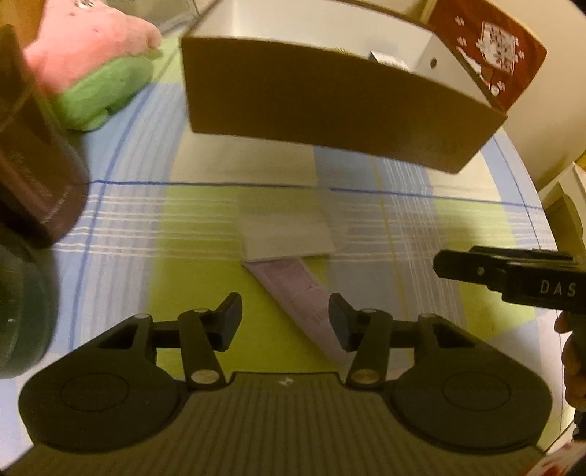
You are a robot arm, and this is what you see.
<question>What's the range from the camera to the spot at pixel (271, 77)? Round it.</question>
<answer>21 centimeters</answer>
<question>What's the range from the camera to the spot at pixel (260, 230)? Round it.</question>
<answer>24 centimeters</answer>
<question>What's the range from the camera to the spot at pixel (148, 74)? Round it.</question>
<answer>28 centimeters</answer>
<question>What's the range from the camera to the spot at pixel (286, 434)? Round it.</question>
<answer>4 centimeters</answer>
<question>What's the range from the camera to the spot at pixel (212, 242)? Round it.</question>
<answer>23 centimeters</answer>
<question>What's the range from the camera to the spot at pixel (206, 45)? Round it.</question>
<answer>18 centimeters</answer>
